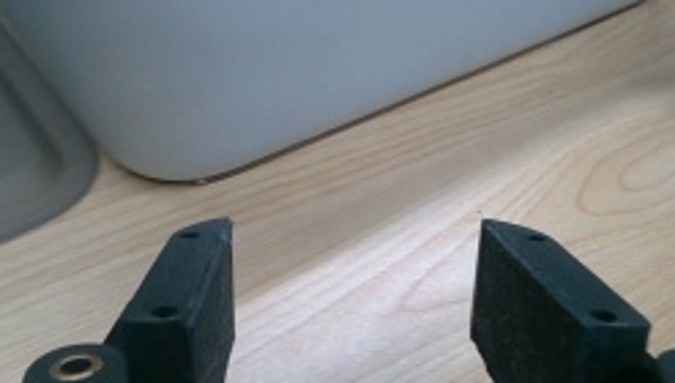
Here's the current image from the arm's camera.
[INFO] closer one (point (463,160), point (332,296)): point (332,296)
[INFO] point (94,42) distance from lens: 6 in
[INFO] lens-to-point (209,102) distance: 6 in
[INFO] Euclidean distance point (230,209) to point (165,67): 2 in
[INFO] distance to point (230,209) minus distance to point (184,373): 4 in
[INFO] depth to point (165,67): 6 in
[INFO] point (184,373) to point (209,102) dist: 4 in
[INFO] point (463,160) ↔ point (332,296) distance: 3 in
